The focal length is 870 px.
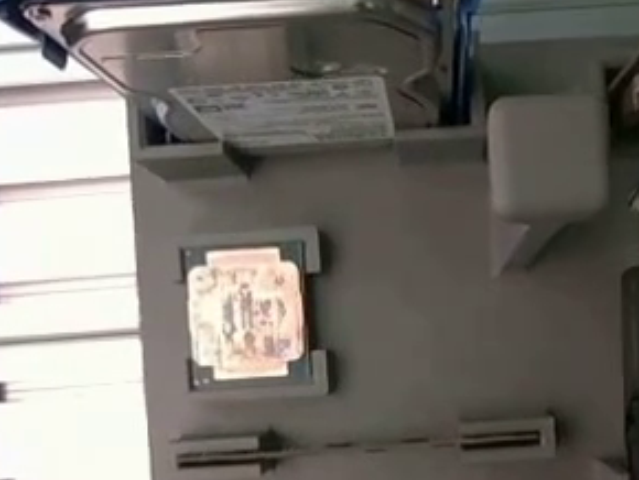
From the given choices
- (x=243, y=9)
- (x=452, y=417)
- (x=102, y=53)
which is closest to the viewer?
(x=243, y=9)

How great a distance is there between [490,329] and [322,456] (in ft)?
0.271

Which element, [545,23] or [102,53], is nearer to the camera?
[102,53]

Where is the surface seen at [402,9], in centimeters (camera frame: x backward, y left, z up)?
(-21.5, -2.0, 5.4)

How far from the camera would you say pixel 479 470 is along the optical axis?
0.327 metres

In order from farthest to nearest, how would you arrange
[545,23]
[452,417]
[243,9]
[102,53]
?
[545,23], [452,417], [102,53], [243,9]

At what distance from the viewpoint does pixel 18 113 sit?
381 mm

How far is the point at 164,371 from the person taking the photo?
0.352 metres

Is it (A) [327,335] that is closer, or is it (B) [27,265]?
(A) [327,335]

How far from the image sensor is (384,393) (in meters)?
0.336

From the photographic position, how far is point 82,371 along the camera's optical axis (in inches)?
14.40

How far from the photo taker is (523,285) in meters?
0.333

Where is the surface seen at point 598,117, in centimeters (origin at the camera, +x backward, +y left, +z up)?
(-20.4, -6.6, 2.9)

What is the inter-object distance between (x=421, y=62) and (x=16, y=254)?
0.672ft

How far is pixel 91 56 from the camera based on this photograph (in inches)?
9.41

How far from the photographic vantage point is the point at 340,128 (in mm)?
311

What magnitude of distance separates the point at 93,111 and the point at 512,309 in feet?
0.611

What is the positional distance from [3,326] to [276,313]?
11.8 cm

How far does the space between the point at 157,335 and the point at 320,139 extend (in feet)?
0.335

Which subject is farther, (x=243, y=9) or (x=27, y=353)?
(x=27, y=353)

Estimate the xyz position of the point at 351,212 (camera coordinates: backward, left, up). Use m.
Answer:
(-0.347, -0.013, 0.010)

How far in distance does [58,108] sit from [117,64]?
146mm

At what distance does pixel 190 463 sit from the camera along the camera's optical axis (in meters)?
0.326
